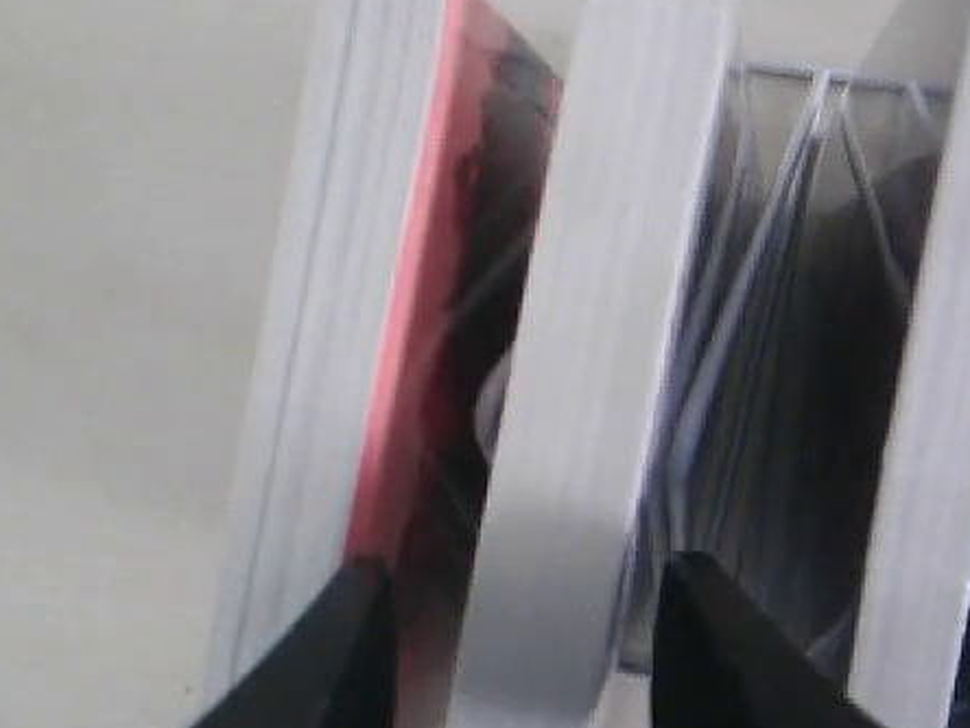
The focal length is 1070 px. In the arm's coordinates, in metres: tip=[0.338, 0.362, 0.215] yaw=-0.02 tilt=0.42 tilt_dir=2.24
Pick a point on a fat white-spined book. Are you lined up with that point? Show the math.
Fat white-spined book: pixel (577, 309)
Where the gripper would land: (536, 628)
Offset right in the picture: about 0.004 m
Offset up in the picture: about 0.037 m
Picture right, in the arm's axes = (cos(yaw), sin(yaw)) = (cos(-0.02), sin(-0.02)) = (1.000, -0.020)
Picture up, in the arm's axes = (-sin(yaw), cos(yaw)) = (0.020, 1.000)
Move = offset right * picture right + offset up * picture up = 0.004 * (1.000, -0.020) + 0.037 * (0.020, 1.000) = (0.005, 0.037) m
Goal = tip + move = (0.338, 0.362) + (0.005, 0.037) = (0.343, 0.399) m
Length of the move = sqrt(0.005^2 + 0.037^2) = 0.037 m
Lined up (within 0.02 m)? 0.037 >= 0.02, so no
